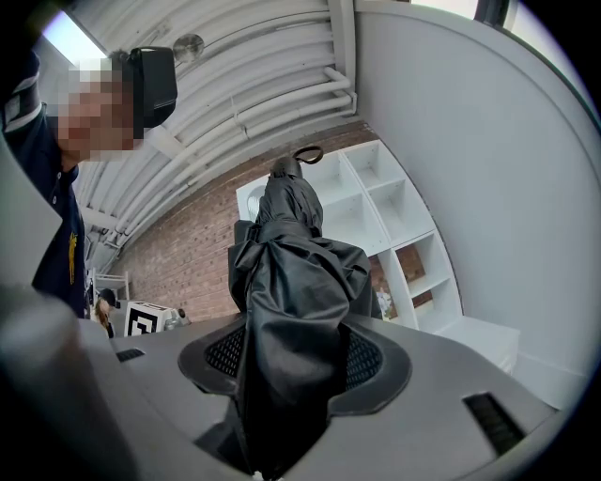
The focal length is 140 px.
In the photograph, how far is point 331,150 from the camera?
1155 mm

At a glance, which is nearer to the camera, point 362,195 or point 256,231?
point 256,231

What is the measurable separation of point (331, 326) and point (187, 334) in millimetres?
82

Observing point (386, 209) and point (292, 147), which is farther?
point (292, 147)

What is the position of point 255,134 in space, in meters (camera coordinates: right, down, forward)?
(-0.372, -0.944, 1.057)

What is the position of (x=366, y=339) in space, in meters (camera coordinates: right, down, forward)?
(0.036, 0.051, 0.062)

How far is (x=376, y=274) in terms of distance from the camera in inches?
34.54

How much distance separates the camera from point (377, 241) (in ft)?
2.36

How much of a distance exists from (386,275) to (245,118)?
1514 millimetres

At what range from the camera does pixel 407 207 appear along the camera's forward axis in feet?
2.40

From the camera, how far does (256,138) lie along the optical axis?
1128 mm

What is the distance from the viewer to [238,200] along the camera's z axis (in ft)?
2.73

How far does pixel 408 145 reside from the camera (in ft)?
2.67

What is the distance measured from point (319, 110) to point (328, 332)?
1.51m

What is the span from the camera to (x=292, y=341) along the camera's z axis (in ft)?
0.25

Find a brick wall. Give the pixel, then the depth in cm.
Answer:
[189, 253], 123.3 cm

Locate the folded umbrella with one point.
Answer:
(297,268)

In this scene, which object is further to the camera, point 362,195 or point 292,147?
point 292,147

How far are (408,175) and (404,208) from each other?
512 mm
